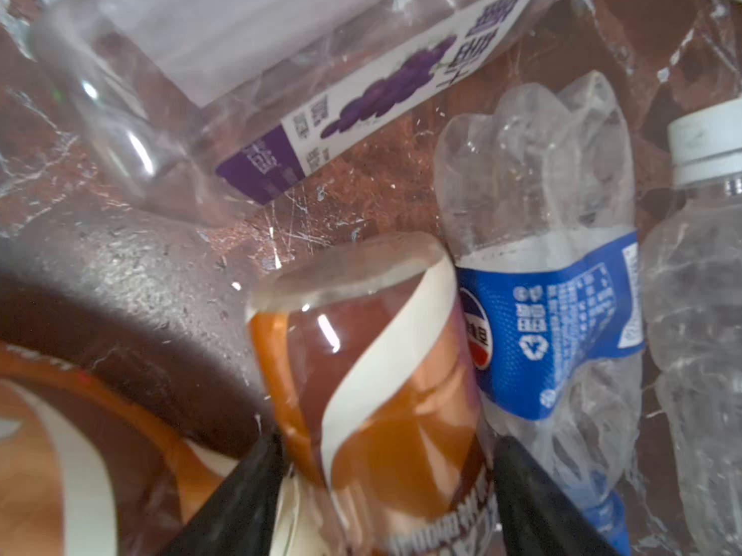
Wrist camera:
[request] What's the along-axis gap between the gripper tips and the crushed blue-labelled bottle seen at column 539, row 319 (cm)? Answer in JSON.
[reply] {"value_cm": 1.5}
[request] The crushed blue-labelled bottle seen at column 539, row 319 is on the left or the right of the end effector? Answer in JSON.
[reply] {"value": "right"}
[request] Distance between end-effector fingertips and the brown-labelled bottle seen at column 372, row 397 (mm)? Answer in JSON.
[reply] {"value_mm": 31}
